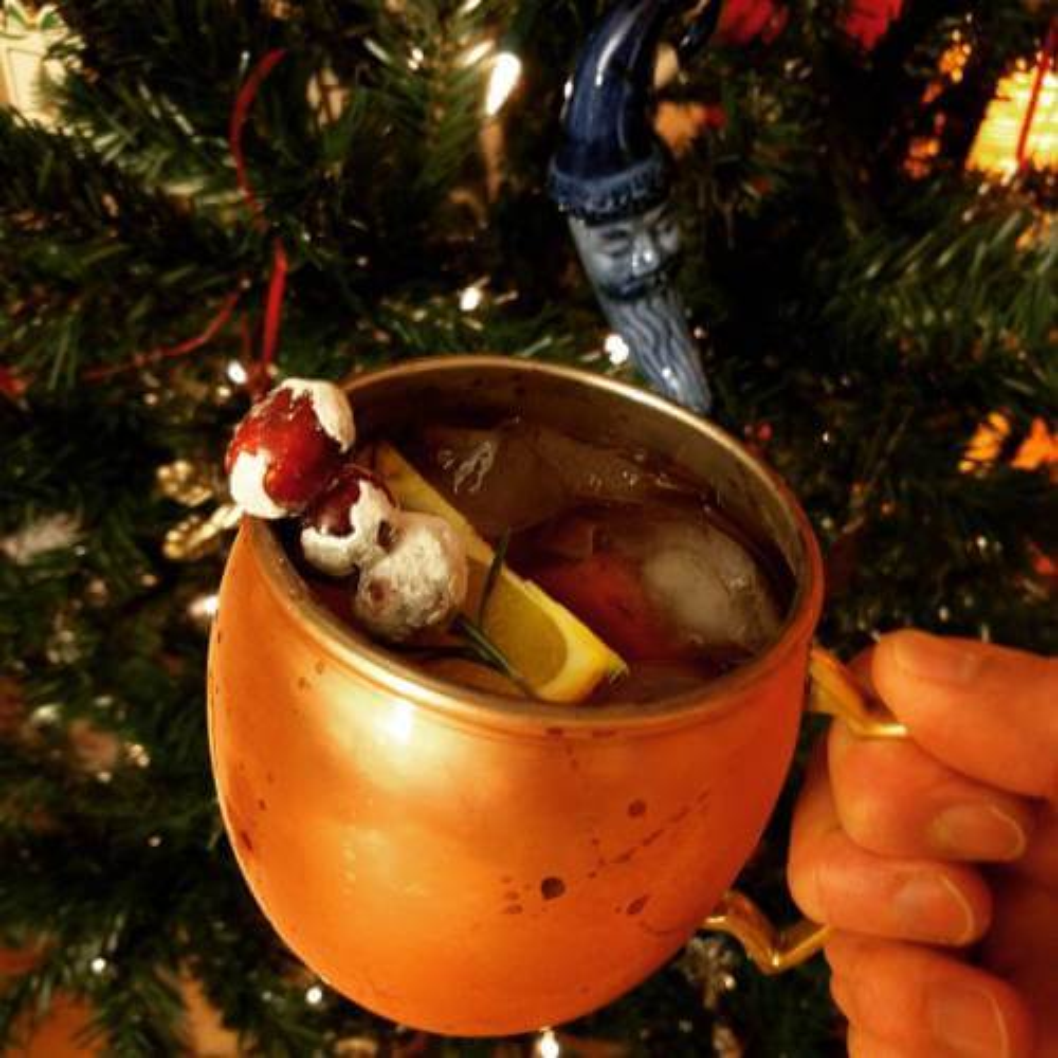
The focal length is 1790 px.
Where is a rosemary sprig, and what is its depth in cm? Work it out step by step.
Location: (479, 631)
Edges: (500, 538), (500, 673)
Size in the image = 673 - 538 = 135 px
Real size ≈ 2.1 cm
Depth = focal length × real size / size in the image = 1790 × 2.1 / 135 = 27.8 cm
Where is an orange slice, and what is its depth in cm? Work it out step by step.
Location: (511, 608)
Edges: (375, 449), (585, 697)
Size in the image = √((585 - 375)² + (697 - 449)²) = 325 px
Real size ≈ 5.2 cm
Depth = focal length × real size / size in the image = 1790 × 5.2 / 325 = 28.6 cm
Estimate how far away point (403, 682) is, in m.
0.256
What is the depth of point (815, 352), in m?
0.438
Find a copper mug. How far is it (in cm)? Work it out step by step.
Location: (489, 781)
Edges: (267, 915), (819, 559)
Size in the image = √((819 - 267)² + (915 - 559)²) = 657 px
Real size ≈ 9.9 cm
Depth = focal length × real size / size in the image = 1790 × 9.9 / 657 = 27.0 cm
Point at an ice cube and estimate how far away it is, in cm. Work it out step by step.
Location: (709, 587)
Edges: (650, 532), (769, 642)
Size in the image = √((769 - 650)² + (642 - 532)²) = 162 px
Real size ≈ 2.8 cm
Depth = focal length × real size / size in the image = 1790 × 2.8 / 162 = 30.9 cm
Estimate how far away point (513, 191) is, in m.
0.438
